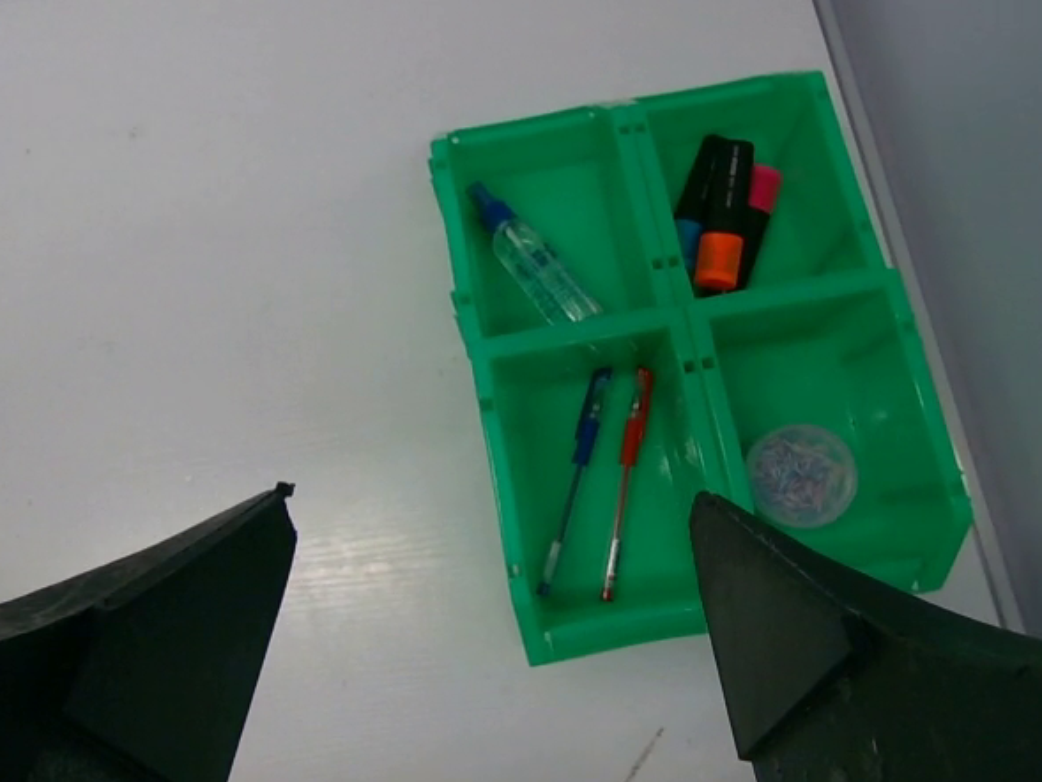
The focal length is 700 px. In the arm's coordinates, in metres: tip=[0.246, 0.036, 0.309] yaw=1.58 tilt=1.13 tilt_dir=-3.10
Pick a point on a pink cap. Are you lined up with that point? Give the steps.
Pink cap: pixel (766, 177)
Going straight down, the gripper lands at: (543, 568)
Gap right in the image ≈ 0.154 m
Gap up in the image ≈ 0.259 m
Image right, in the arm's axes = (cos(yaw), sin(yaw)) = (cos(1.58), sin(1.58)) = (-0.009, 1.000)
Image up, in the arm's axes = (-sin(yaw), cos(yaw)) = (-1.000, -0.009)
Move = gap right × image right + gap up × image up = 0.154 × (-0.009, 1.000) + 0.259 × (-1.000, -0.009) = (-0.260, 0.152) m
New position = tip + move = (0.246, 0.036) + (-0.260, 0.152) = (-0.014, 0.188) m
Distance to move = √((-0.260)² + 0.152²) = 0.301 m
Lined up (within 0.02 m)? 0.301 ≥ 0.02, so no
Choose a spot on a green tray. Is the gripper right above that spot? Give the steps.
Green tray: pixel (816, 345)
Going straight down, the gripper lands at: (543, 568)
Gap right in the image ≈ 0.179 m
Gap up in the image ≈ 0.142 m
Image right, in the arm's axes = (cos(yaw), sin(yaw)) = (cos(1.58), sin(1.58)) = (-0.009, 1.000)
Image up, in the arm's axes = (-sin(yaw), cos(yaw)) = (-1.000, -0.009)
Move = gap right × image right + gap up × image up = 0.179 × (-0.009, 1.000) + 0.142 × (-1.000, -0.009) = (-0.144, 0.178) m
New position = tip + move = (0.246, 0.036) + (-0.144, 0.178) = (0.102, 0.214) m
Distance to move = √((-0.144)² + 0.178²) = 0.229 m
Lined up (within 0.02 m)? 0.229 ≥ 0.02, so no
